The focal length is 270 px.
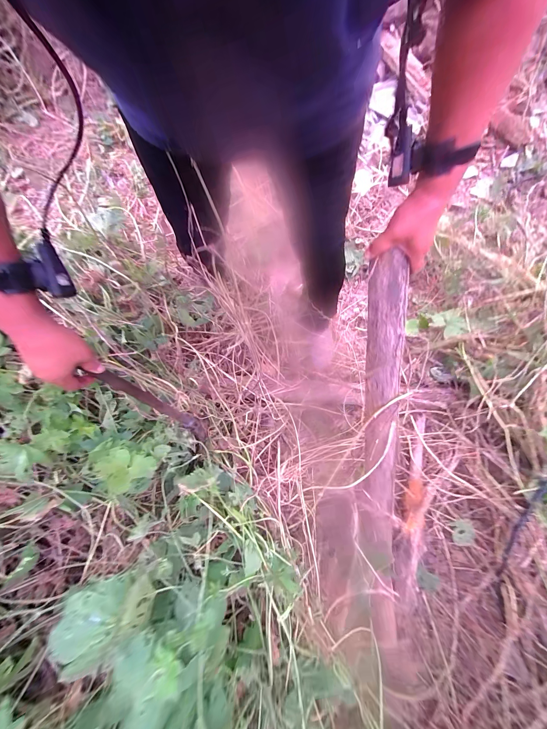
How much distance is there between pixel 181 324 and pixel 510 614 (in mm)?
1163

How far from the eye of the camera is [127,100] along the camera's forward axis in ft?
1.35

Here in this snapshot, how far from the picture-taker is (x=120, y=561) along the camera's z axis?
0.55m

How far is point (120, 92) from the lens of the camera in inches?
15.94

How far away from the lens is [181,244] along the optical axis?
603mm

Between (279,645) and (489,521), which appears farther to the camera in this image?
(279,645)

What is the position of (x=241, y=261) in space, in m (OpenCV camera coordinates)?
(-0.121, -0.394, 1.014)

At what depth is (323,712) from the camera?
69.7cm

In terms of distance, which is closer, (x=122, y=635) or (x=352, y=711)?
(x=122, y=635)

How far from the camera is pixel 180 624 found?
0.76 meters

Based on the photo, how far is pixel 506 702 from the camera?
0.59 m

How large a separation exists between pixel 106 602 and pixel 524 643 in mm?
899

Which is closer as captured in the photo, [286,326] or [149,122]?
[149,122]

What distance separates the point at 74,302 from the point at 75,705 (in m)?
0.88

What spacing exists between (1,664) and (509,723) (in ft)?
3.45

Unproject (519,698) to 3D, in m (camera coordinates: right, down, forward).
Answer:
(0.534, 0.725, 0.578)

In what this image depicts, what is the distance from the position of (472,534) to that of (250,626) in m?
0.71

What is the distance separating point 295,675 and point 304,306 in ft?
3.77

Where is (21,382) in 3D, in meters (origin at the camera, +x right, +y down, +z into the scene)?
(-0.561, 0.040, 0.591)

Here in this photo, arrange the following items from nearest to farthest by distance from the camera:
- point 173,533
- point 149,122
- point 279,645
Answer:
1. point 149,122
2. point 173,533
3. point 279,645

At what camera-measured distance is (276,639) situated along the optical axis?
80.9 centimetres

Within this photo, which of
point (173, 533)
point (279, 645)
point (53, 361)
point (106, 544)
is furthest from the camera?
point (279, 645)

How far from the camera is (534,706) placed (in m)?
0.56
